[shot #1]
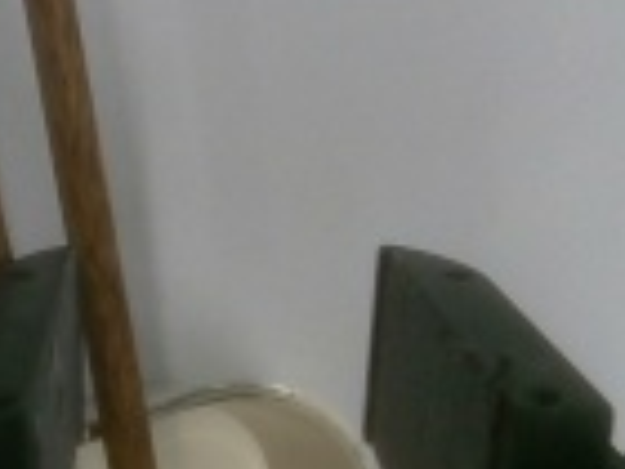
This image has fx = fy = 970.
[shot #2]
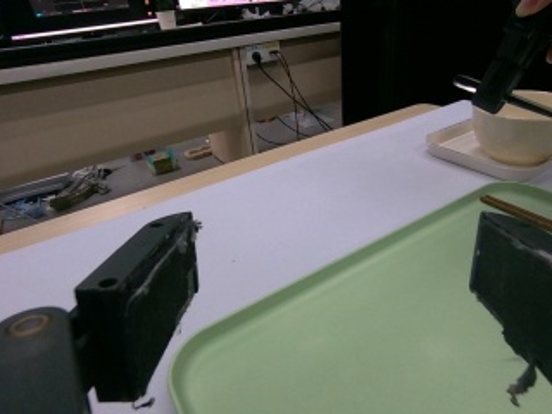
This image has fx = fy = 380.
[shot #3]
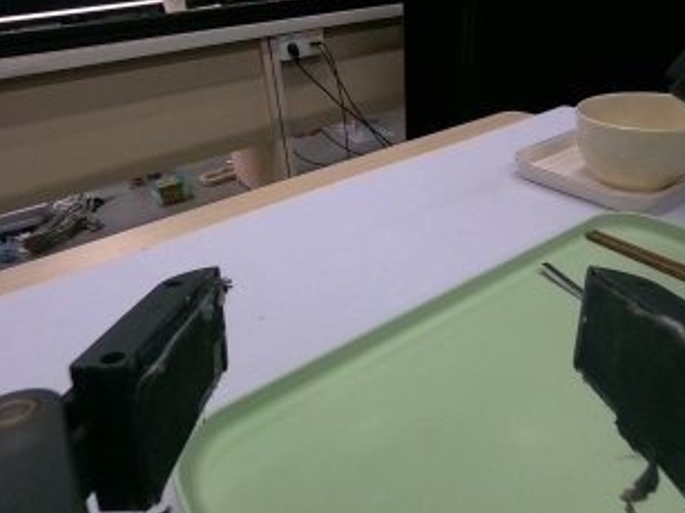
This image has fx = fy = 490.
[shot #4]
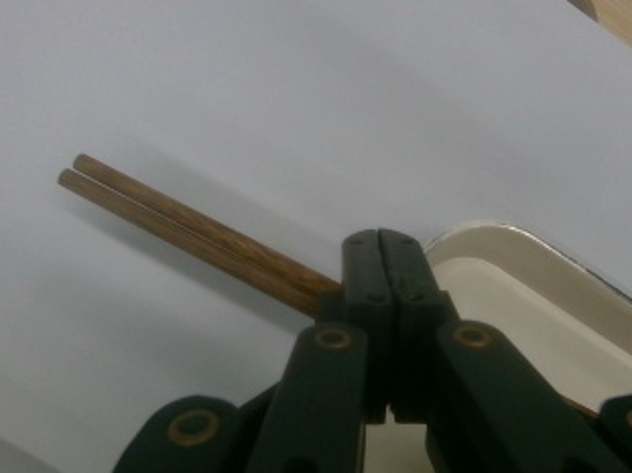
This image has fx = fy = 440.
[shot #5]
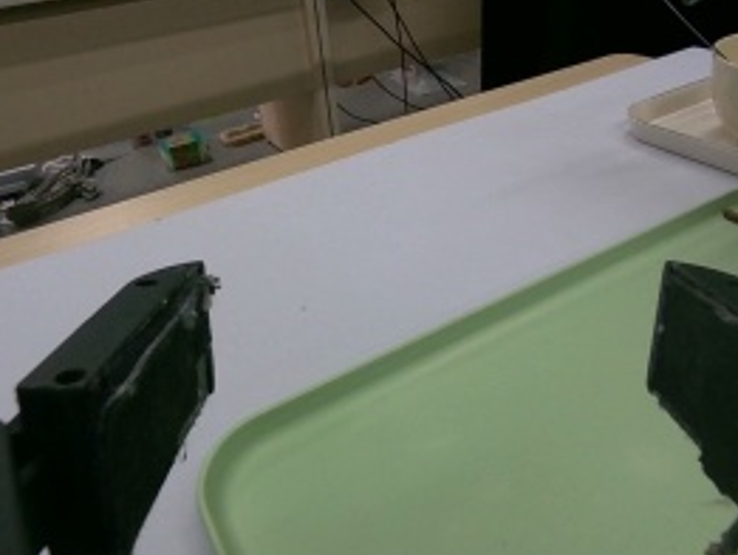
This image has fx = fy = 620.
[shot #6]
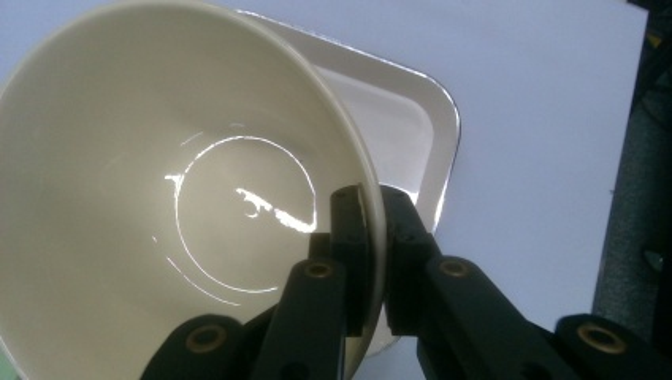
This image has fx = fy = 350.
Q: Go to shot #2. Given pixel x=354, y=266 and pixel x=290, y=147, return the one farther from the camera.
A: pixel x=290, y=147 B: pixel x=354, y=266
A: A
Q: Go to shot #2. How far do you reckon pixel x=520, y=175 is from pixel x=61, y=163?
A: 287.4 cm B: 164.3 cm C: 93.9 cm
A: B
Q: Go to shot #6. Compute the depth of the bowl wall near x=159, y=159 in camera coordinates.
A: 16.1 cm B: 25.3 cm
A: A
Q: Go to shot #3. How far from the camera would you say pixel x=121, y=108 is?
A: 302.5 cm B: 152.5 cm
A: B
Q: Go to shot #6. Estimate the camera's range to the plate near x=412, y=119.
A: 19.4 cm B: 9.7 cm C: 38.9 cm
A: A
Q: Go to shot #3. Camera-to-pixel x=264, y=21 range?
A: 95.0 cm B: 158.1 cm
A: B
